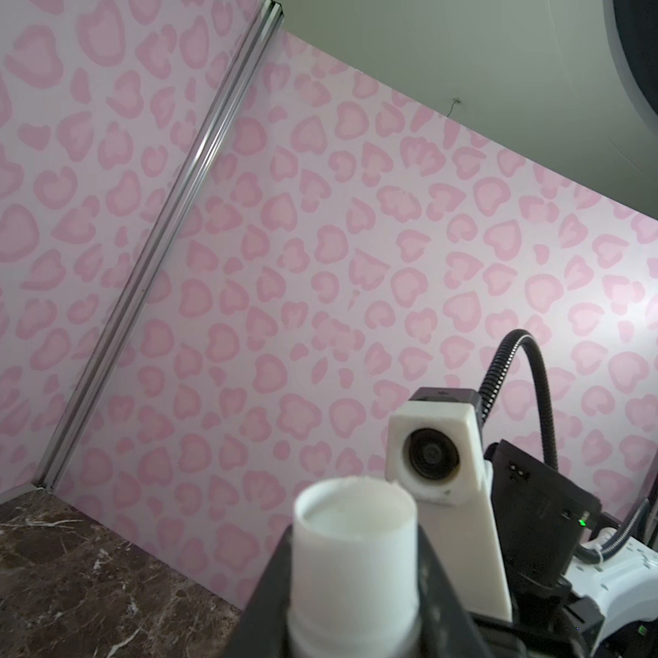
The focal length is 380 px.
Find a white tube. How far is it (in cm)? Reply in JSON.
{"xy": [352, 616], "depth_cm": 5.8}
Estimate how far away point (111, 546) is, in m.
0.636
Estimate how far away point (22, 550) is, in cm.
55.3
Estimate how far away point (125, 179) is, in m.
0.605
